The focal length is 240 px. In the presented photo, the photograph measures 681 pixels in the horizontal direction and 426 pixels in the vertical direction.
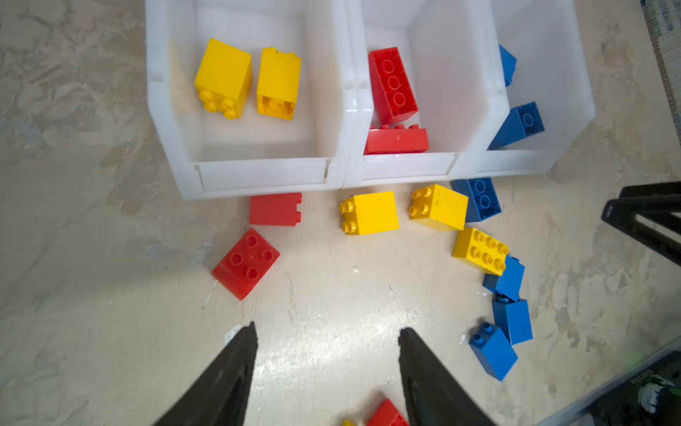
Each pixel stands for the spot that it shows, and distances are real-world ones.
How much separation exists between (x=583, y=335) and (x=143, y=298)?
0.467 metres

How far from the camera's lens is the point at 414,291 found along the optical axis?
0.773 feet

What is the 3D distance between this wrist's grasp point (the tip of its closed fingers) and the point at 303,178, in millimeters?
113

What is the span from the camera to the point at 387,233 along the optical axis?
0.772 feet

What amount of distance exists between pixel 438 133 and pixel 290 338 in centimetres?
22.6

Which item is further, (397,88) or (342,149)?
(397,88)

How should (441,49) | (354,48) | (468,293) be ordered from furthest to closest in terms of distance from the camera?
1. (468,293)
2. (441,49)
3. (354,48)

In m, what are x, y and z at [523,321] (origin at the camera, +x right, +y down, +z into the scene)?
(0.200, 0.111, 0.247)

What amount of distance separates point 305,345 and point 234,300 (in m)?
0.070

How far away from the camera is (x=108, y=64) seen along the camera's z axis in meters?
0.191

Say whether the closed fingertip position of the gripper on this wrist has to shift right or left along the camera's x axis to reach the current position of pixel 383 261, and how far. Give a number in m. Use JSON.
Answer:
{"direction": "right", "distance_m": 0.051}

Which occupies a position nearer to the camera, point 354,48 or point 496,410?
point 354,48

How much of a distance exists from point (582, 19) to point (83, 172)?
2.091ft

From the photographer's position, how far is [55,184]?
173mm

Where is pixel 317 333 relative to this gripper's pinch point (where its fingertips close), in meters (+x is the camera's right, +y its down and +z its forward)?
(-0.012, 0.052, 0.112)

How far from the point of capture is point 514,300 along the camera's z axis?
9.77 inches

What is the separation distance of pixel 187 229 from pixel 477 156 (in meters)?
0.254

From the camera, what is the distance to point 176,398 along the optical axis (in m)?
0.177

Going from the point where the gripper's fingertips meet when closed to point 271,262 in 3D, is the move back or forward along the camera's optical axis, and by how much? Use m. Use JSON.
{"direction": "forward", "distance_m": 0.093}

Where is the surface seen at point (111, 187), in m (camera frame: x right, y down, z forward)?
(-0.168, -0.015, 0.182)

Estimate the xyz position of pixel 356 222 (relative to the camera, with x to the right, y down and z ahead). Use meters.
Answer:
(0.021, 0.011, 0.199)

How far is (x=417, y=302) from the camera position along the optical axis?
235 mm

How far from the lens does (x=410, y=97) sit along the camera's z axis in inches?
9.07

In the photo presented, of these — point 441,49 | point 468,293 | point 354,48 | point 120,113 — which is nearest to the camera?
point 354,48

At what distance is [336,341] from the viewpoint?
0.211 m

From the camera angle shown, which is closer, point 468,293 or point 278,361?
point 278,361

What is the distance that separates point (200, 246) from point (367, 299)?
15.1 cm
